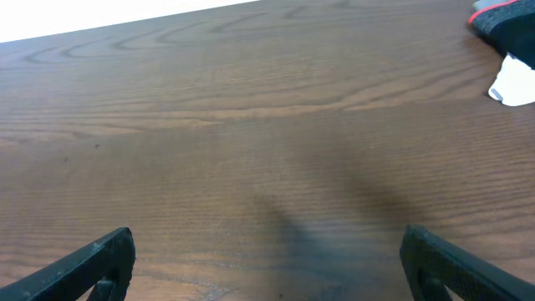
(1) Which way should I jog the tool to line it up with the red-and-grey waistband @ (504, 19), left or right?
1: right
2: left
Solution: 1
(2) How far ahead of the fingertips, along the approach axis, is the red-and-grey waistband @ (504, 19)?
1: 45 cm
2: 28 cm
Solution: 2
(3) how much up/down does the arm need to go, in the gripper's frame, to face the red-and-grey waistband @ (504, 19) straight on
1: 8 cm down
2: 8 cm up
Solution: 2
